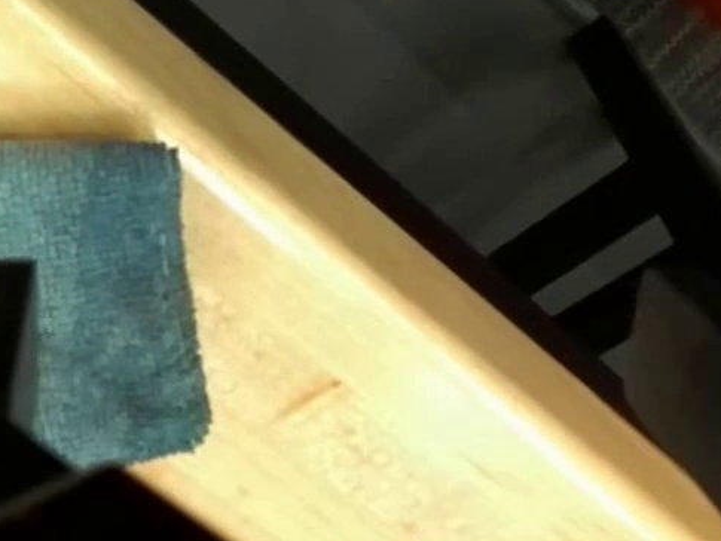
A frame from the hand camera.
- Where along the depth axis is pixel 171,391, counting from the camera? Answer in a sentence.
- It's roughly 22.5cm from the lens.
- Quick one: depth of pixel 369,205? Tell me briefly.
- Roughly 29.2cm from the viewpoint.
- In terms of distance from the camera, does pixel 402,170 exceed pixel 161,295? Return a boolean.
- True
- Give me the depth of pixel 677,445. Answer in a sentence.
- The depth is 16.4cm.
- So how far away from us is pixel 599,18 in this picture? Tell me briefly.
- Around 130.7cm.
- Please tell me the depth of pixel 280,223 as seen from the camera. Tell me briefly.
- Roughly 25.2cm from the viewpoint.
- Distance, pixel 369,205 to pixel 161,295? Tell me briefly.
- Somewhere around 8.6cm.
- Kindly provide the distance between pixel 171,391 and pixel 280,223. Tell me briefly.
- Close to 4.9cm.
